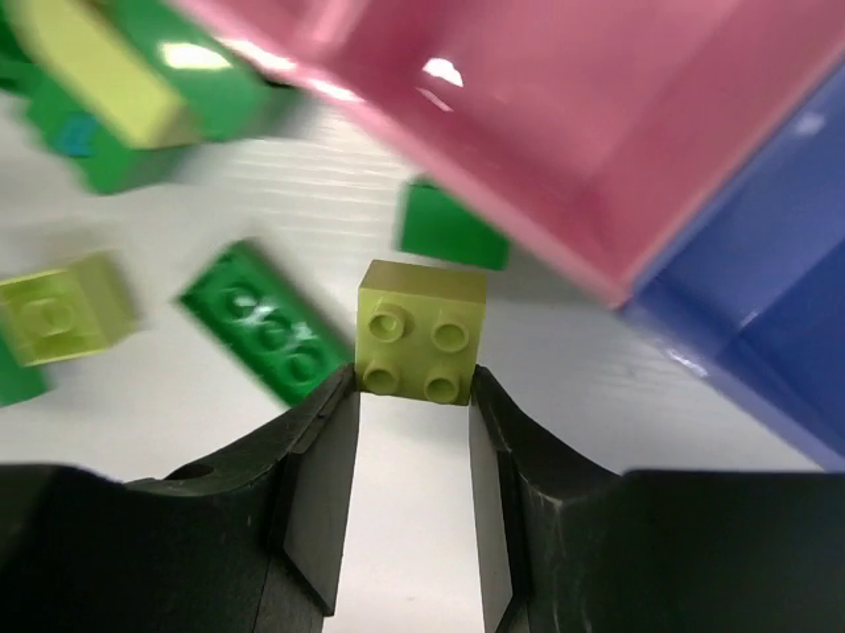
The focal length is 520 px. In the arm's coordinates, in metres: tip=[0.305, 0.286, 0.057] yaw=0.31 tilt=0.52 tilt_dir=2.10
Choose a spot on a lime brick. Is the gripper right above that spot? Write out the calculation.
Lime brick: pixel (420, 313)
Where the gripper would land: (413, 379)
Gap right in the image ≈ 0.004 m
Gap up in the image ≈ 0.025 m
Image right, in the arm's axes = (cos(yaw), sin(yaw)) = (cos(0.31), sin(0.31)) = (0.952, 0.305)
Image up, in the arm's axes = (-sin(yaw), cos(yaw)) = (-0.305, 0.952)
Move = gap right * image right + gap up * image up = 0.004 * (0.952, 0.305) + 0.025 * (-0.305, 0.952) = (-0.004, 0.025) m
Target = tip + move = (0.305, 0.286) + (-0.004, 0.025) = (0.301, 0.311) m
Distance to move = sqrt((-0.004)^2 + 0.025^2) = 0.025 m
Lined up (within 0.02 m)? 0.025 >= 0.02, so no
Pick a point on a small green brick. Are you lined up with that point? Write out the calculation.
Small green brick: pixel (62, 313)
Where the gripper would land: (413, 379)
Gap right in the image ≈ -0.127 m
Gap up in the image ≈ 0.008 m
Image right, in the arm's axes = (cos(yaw), sin(yaw)) = (cos(0.31), sin(0.31)) = (0.952, 0.305)
Image up, in the arm's axes = (-sin(yaw), cos(yaw)) = (-0.305, 0.952)
Move = gap right * image right + gap up * image up = -0.127 * (0.952, 0.305) + 0.008 * (-0.305, 0.952) = (-0.123, -0.031) m
Target = tip + move = (0.305, 0.286) + (-0.123, -0.031) = (0.182, 0.255) m
Distance to move = sqrt((-0.123)^2 + (-0.031)^2) = 0.127 m
Lined up (within 0.02 m)? 0.127 >= 0.02, so no
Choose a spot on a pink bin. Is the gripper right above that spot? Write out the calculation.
Pink bin: pixel (585, 121)
Where the gripper would land: (413, 379)
Gap right in the image ≈ 0.047 m
Gap up in the image ≈ 0.070 m
Image right, in the arm's axes = (cos(yaw), sin(yaw)) = (cos(0.31), sin(0.31)) = (0.952, 0.305)
Image up, in the arm's axes = (-sin(yaw), cos(yaw)) = (-0.305, 0.952)
Move = gap right * image right + gap up * image up = 0.047 * (0.952, 0.305) + 0.070 * (-0.305, 0.952) = (0.023, 0.081) m
Target = tip + move = (0.305, 0.286) + (0.023, 0.081) = (0.328, 0.367) m
Distance to move = sqrt(0.023^2 + 0.081^2) = 0.084 m
Lined up (within 0.02 m)? 0.084 >= 0.02, so no
